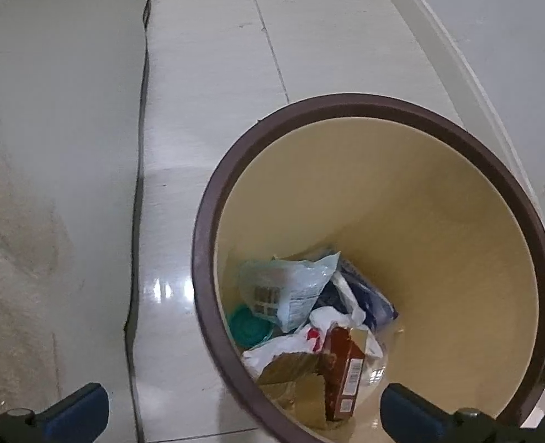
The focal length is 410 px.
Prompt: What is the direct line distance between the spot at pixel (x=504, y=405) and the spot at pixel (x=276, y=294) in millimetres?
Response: 251 mm

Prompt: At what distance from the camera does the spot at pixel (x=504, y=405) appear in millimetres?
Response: 211 mm

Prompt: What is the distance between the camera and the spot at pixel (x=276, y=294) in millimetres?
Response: 413 mm

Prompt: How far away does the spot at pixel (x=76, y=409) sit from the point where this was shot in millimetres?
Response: 102 mm

